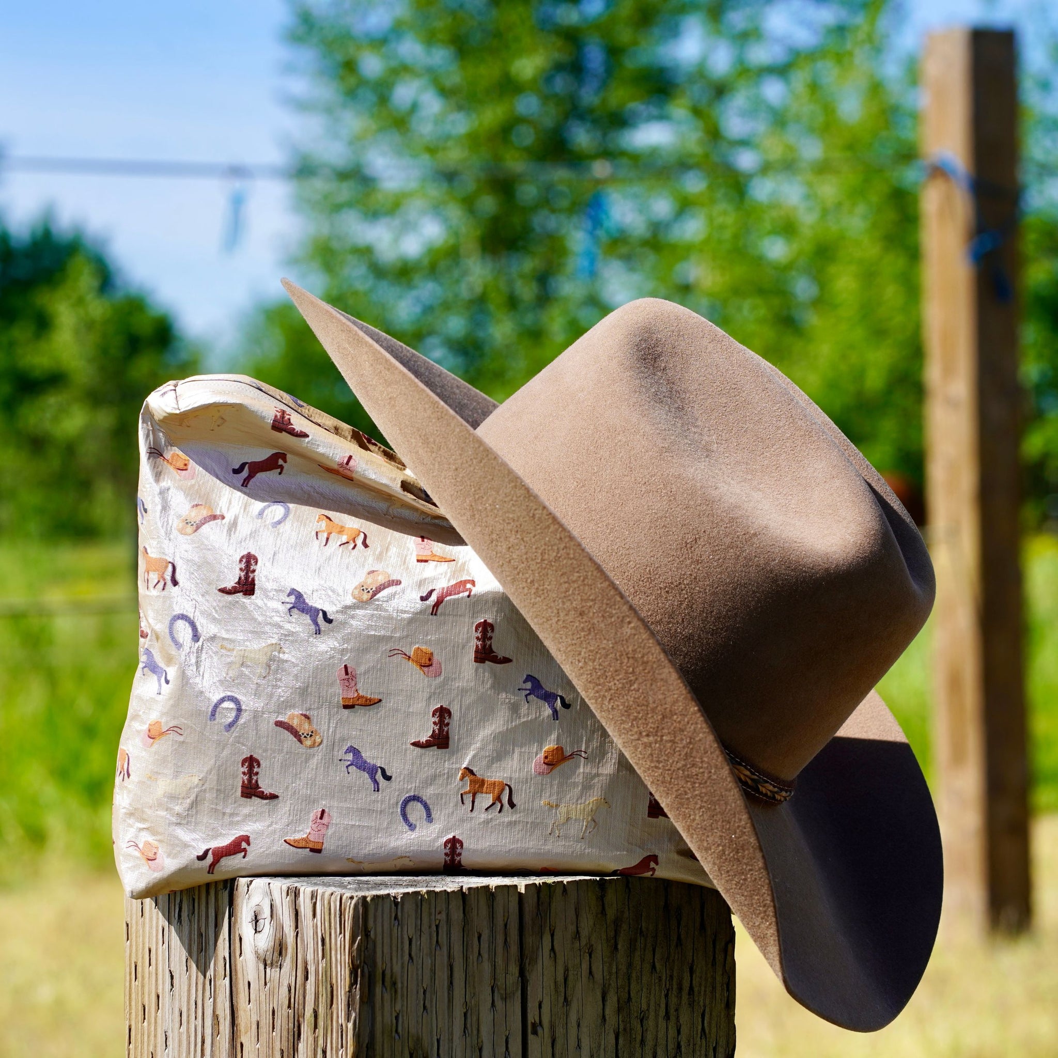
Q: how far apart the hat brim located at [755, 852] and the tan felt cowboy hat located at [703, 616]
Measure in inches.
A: 3.6 inches
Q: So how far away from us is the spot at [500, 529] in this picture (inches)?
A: 25.8 inches
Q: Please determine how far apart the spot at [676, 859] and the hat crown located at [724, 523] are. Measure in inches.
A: 5.5 inches
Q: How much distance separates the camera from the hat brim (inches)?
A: 25.4 inches
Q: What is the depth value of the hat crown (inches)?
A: 27.0 inches
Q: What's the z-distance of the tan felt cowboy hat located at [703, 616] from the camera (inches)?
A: 26.7 inches
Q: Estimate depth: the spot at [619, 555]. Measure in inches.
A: 27.0 inches
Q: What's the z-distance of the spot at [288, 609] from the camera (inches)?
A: 27.5 inches
